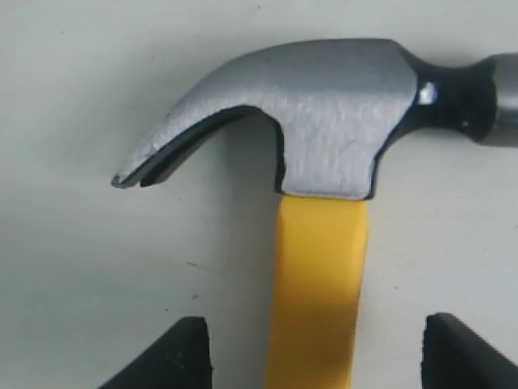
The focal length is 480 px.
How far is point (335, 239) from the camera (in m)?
0.119
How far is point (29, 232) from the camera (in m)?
0.155
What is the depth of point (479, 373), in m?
0.088
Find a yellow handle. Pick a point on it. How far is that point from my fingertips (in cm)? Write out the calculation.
Where the fingertips would meet: pixel (318, 352), depth ≈ 12.0 cm
Yellow handle: pixel (313, 324), depth ≈ 12.3 cm
Forward = object depth - fingertip depth = 12.3 - 12.0 = 0.3 cm
Right of the fingertips ≈ -0.1 cm
Down from the fingertips ≈ -0.6 cm
Straight-line distance = √(forward² + right² + down²) = √(0.3² + (-0.1)² + (-0.6)²) = 0.7 cm
